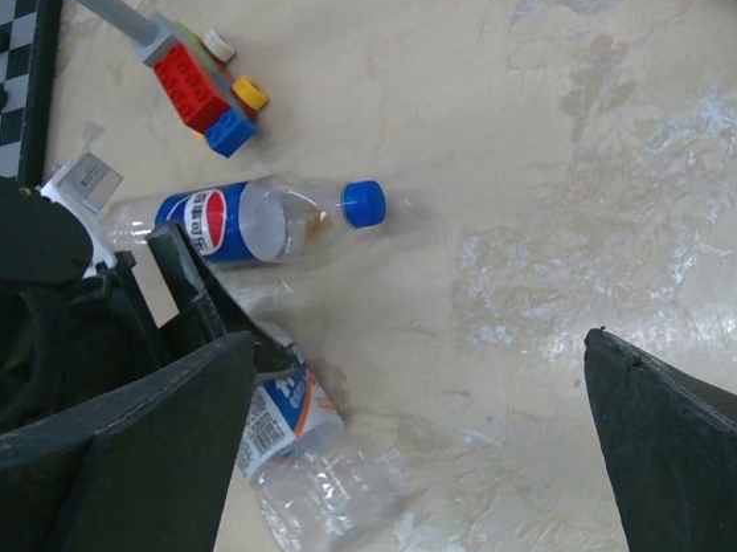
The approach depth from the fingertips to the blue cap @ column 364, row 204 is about 20.4 centimeters.
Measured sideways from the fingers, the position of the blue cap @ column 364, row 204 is 3.4 centimeters left.
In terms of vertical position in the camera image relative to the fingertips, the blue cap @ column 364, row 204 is further up.
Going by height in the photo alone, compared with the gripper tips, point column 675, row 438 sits lower.
